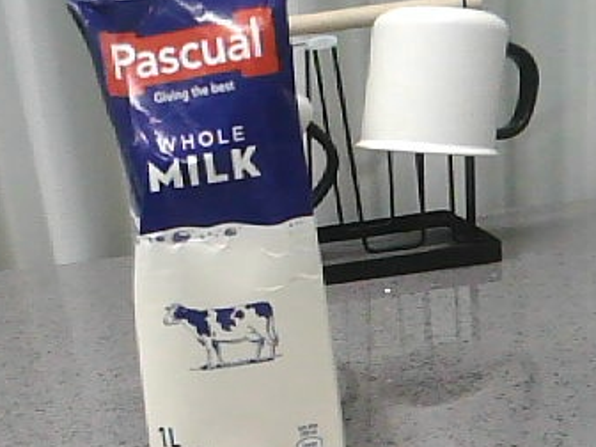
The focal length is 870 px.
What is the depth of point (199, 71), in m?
0.277
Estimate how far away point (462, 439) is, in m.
0.368
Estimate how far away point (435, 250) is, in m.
0.621
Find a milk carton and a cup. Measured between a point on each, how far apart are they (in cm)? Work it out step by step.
Milk carton: at (183, 32), depth ≈ 27.5 cm
Cup: at (435, 68), depth ≈ 54.2 cm
Gap in the image plane ≈ 15.1 cm
Depth gap = 54.2 - 27.5 = 26.7 cm
Straight-line distance = sqrt(gap in the image plane^2 + depth gap^2) = sqrt(15.1^2 + 26.7^2) = 30.7 cm
